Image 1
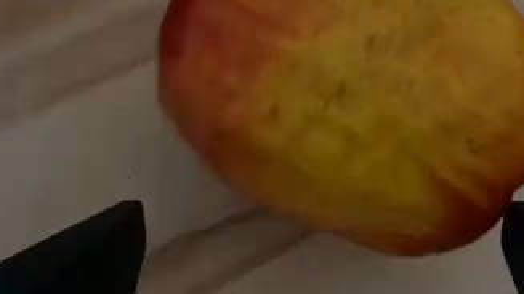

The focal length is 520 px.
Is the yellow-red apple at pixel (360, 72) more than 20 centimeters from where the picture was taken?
nope
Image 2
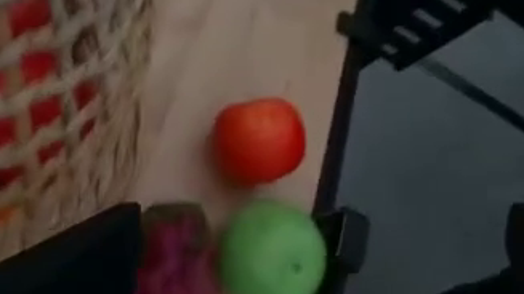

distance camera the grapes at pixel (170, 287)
36.0 centimeters
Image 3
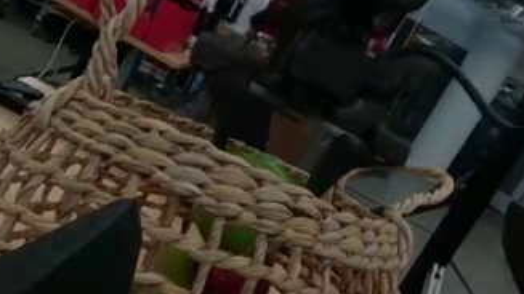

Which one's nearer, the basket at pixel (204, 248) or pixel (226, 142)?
the basket at pixel (204, 248)
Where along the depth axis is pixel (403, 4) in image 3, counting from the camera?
33.8 centimeters
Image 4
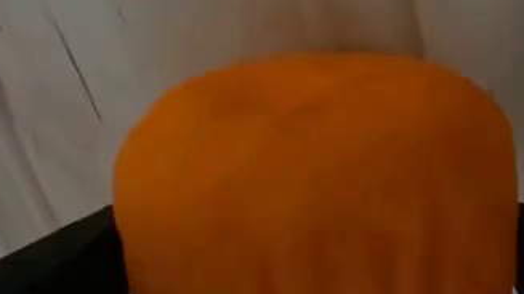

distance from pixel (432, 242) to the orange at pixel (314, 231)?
1.9 centimeters
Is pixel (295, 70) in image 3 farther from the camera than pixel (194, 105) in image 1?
yep
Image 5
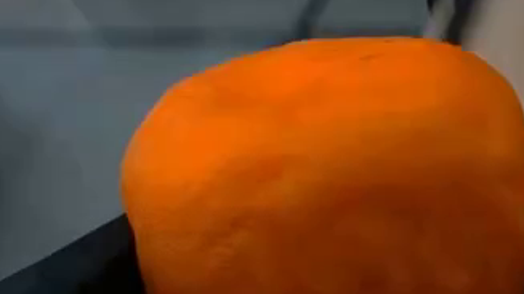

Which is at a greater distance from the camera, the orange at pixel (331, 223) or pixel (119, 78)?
pixel (119, 78)
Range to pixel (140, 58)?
262.8 centimeters
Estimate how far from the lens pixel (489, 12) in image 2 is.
74.3 centimeters
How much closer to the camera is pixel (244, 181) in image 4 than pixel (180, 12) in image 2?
39.3 centimeters
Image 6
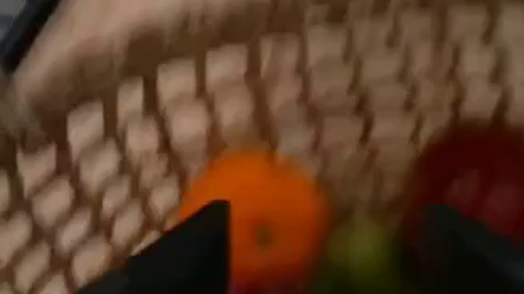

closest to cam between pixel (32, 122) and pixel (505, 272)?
pixel (505, 272)
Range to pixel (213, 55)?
22.4 centimeters
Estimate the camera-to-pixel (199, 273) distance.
7.6 centimeters
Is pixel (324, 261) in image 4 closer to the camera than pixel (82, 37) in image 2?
yep
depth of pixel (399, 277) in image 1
15.8 centimeters
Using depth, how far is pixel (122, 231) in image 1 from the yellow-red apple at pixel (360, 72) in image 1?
5.1 centimeters
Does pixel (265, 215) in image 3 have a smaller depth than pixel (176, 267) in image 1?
nope
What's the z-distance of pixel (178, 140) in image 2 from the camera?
43.3 centimeters
